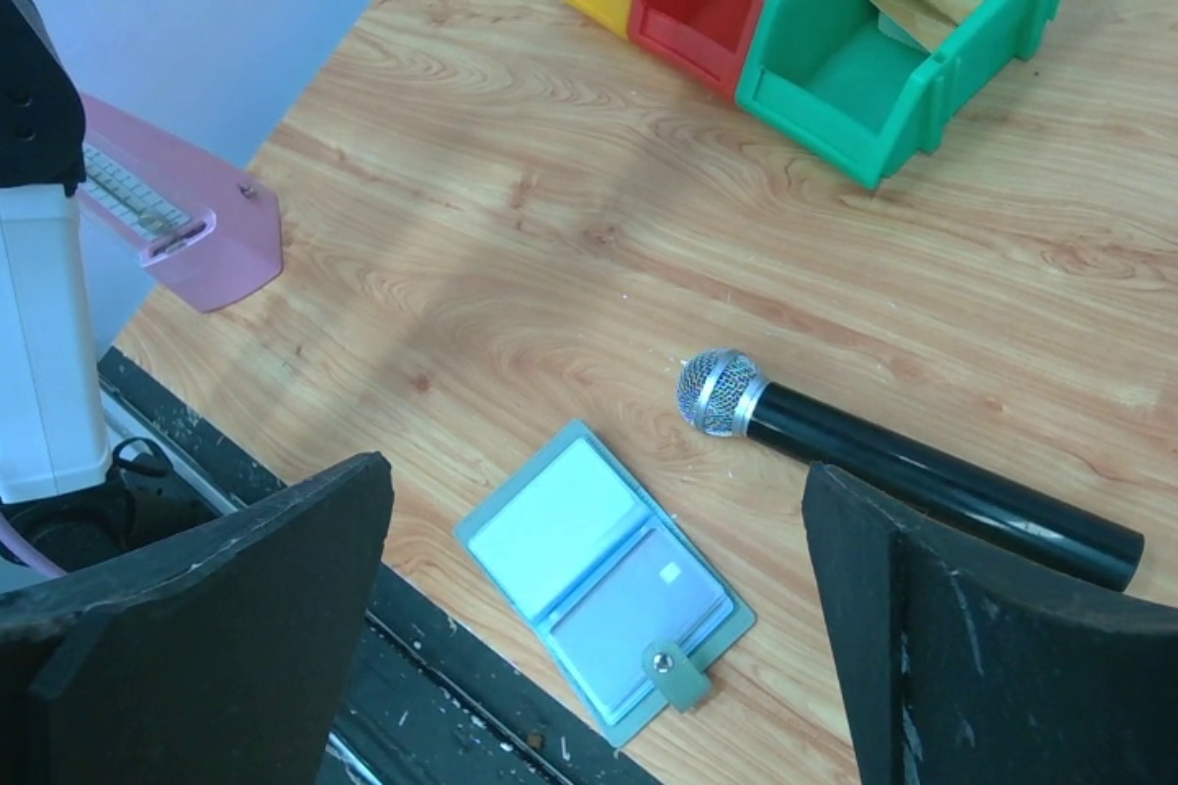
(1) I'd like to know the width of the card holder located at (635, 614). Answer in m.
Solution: 0.101m
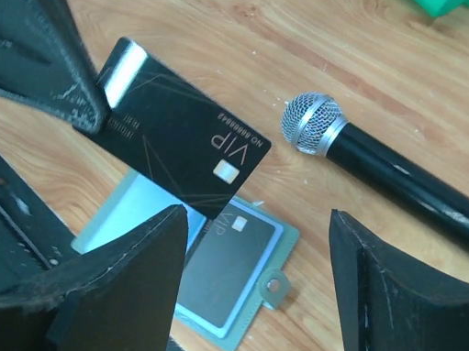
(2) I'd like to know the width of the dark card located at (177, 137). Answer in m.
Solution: 0.049m
